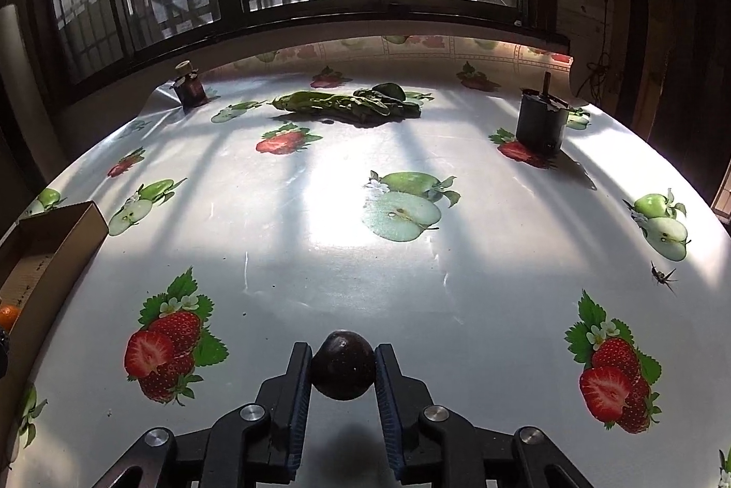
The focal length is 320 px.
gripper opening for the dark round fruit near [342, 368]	2.3 cm
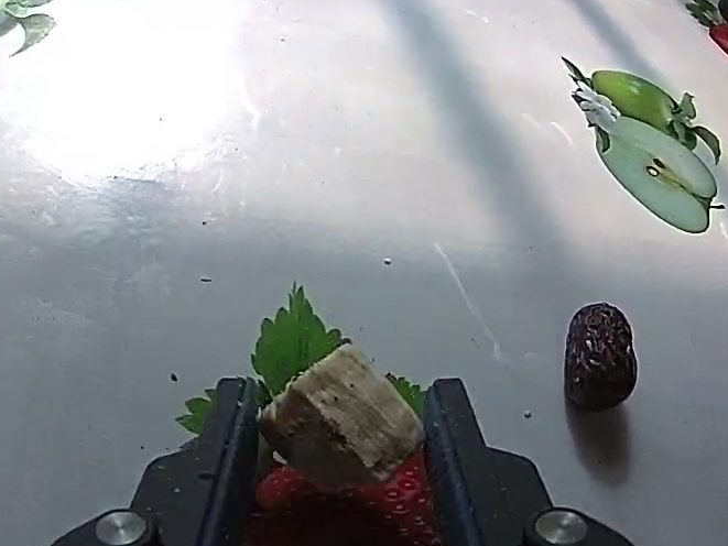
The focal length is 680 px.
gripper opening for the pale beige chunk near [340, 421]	2.4 cm
